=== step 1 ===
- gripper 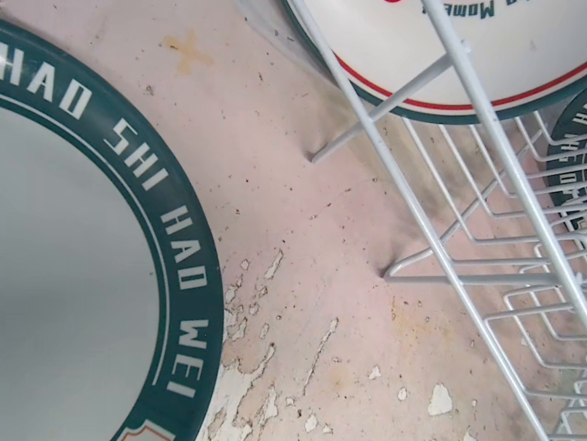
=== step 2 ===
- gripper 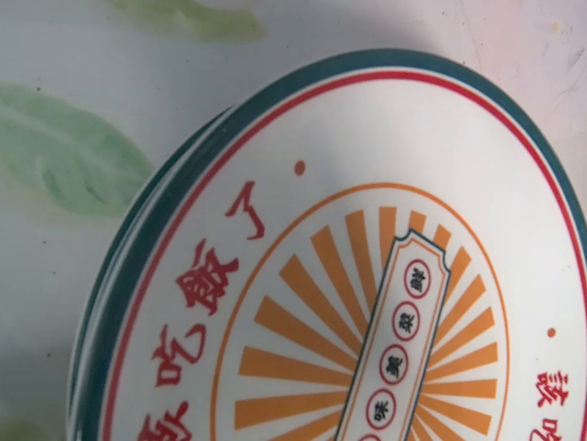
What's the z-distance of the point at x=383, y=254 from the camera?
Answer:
5.0 inches
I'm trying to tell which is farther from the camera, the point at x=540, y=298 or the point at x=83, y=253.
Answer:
the point at x=540, y=298
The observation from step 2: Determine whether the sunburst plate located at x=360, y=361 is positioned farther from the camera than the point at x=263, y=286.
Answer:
yes
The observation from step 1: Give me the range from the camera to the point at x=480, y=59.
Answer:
8.8 inches
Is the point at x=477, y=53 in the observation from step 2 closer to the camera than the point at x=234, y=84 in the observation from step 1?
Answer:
yes
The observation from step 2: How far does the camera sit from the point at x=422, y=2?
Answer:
7.1 inches
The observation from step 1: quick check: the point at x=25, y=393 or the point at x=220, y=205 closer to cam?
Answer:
the point at x=25, y=393
